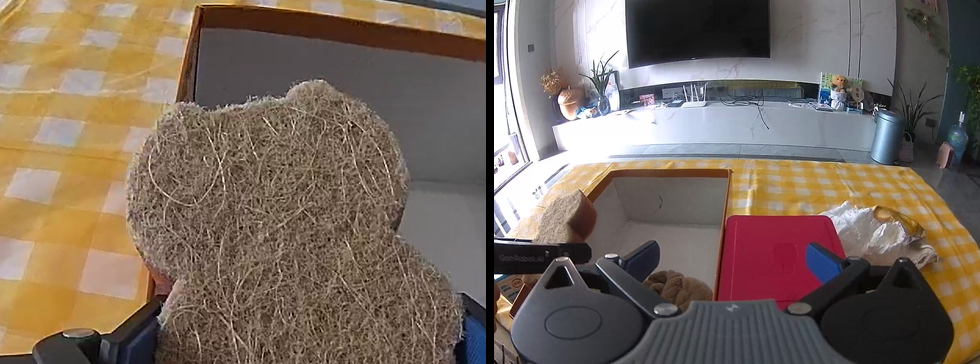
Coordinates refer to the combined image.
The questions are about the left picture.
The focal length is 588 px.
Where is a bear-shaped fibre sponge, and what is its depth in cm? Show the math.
Pixel: (291, 272)
Opposite edges: (163, 315), (433, 265)
Size in pixels = √((433 − 163)² + (315 − 265)²) = 275 px
Real size ≈ 5.9 cm
Depth = focal length × real size / size in pixels = 588 × 5.9 / 275 = 12.6 cm
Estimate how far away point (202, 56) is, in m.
0.30
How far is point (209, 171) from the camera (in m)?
0.14
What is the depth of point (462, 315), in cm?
12.1
